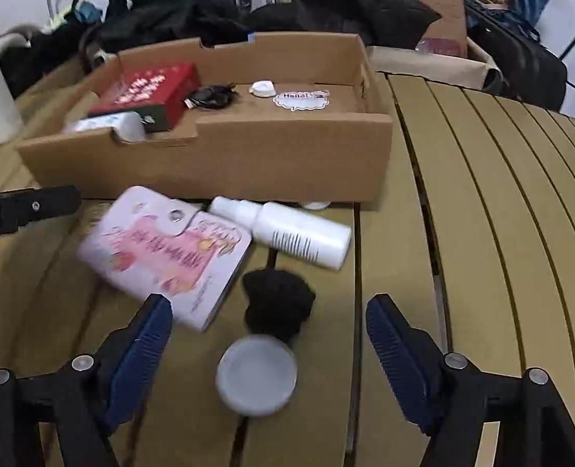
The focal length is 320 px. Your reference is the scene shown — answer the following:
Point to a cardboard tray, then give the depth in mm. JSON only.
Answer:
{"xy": [284, 158], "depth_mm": 197}

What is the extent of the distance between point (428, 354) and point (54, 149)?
0.274 metres

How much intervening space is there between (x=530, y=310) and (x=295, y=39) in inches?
13.76

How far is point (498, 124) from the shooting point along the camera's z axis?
317 millimetres

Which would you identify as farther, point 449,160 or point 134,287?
point 449,160

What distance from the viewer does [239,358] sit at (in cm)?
15.2

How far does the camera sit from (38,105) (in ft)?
1.350

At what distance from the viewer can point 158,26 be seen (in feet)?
1.532

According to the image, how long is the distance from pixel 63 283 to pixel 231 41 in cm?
51.2

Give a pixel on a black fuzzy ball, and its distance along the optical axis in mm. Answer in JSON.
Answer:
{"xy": [277, 296], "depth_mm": 167}

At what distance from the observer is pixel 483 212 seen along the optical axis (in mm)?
231

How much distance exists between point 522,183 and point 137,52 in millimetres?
469

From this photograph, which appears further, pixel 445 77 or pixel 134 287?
pixel 445 77

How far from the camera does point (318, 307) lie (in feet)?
0.620

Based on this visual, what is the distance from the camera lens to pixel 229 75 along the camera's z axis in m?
0.349

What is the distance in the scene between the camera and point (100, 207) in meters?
0.239

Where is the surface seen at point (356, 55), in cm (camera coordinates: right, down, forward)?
(8.1, -19.9, 31.2)

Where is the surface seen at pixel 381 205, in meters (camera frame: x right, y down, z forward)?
(0.074, -0.021, 0.240)

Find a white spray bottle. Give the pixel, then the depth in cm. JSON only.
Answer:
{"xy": [290, 229], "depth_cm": 19.5}

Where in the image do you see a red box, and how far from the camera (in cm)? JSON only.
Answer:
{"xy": [150, 91], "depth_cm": 30.0}

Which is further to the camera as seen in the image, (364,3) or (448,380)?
(364,3)

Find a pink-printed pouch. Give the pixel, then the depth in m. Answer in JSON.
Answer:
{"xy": [165, 251], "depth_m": 0.188}

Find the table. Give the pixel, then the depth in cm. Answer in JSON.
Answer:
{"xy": [532, 251], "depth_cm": 20.5}
